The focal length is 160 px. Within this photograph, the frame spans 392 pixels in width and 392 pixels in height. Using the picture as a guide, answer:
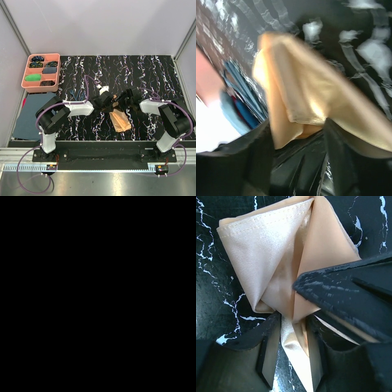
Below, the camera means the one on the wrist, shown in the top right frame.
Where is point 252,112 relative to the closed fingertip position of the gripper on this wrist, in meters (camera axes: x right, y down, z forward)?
(-0.126, 0.021, 0.322)

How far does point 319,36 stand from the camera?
112 millimetres

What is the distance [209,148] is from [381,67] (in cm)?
75.4

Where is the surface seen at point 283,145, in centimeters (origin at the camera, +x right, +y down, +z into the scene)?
(-0.8, 3.9, 13.0)

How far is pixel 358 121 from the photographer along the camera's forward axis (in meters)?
0.11

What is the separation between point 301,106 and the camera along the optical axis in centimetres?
12.9

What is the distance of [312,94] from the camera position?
4.92 inches

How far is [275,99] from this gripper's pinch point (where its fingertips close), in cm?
3.6

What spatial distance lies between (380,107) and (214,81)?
0.47 m

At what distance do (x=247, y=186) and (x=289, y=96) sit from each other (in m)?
0.07

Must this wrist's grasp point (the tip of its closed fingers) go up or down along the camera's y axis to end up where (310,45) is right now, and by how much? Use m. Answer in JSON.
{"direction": "up", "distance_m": 0.062}

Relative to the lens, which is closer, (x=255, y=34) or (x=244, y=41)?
(x=255, y=34)

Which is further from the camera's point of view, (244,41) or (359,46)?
(244,41)

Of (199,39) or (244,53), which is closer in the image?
(244,53)

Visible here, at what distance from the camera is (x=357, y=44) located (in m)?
0.09

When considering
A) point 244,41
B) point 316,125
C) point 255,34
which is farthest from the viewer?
point 244,41

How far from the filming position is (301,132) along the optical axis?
0.458 feet

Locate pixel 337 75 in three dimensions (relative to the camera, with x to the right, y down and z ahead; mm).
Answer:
(30, -16, 109)

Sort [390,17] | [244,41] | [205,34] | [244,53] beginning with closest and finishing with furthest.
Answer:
[390,17] → [244,41] → [244,53] → [205,34]

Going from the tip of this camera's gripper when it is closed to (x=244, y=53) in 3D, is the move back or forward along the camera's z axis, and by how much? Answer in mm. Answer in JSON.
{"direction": "forward", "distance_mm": 88}

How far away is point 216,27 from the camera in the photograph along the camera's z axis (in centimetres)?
26.1

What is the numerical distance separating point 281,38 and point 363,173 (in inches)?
3.83

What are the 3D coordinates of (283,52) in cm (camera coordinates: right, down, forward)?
(-0.7, -3.3, 11.7)

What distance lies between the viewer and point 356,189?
6.6 centimetres

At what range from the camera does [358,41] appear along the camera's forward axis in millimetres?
92

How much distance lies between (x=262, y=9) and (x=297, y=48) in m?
0.06

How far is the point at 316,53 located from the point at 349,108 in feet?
0.16
